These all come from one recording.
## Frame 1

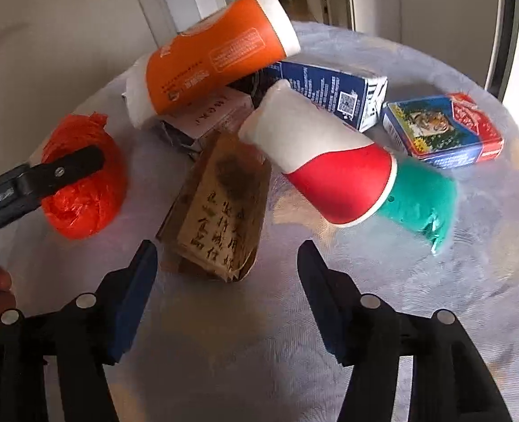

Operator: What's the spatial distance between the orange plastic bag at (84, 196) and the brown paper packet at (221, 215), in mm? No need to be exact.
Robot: 101 millimeters
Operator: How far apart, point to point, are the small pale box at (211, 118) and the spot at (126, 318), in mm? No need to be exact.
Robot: 143 millimeters
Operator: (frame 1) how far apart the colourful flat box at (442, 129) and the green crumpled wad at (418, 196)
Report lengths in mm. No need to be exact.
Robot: 67 millimeters
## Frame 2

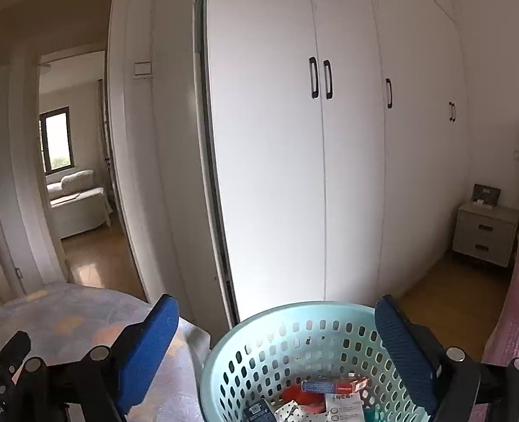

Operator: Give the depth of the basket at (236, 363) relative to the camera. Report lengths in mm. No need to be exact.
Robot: 306 millimeters
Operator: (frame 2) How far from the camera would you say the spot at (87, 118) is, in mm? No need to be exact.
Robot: 3938 millimeters
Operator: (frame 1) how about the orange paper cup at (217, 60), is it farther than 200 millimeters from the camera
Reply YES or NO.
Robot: NO
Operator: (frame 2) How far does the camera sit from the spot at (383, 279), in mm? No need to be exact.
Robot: 1160 millimeters
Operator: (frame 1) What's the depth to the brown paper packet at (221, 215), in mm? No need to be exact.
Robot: 132 millimeters
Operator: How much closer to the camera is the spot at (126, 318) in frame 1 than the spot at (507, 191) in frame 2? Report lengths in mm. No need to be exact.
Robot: 1297 millimeters
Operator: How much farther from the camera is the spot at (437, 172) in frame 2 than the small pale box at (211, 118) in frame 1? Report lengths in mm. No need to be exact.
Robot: 1107 millimeters
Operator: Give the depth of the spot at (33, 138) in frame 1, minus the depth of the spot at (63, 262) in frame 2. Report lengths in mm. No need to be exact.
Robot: -1664 millimeters
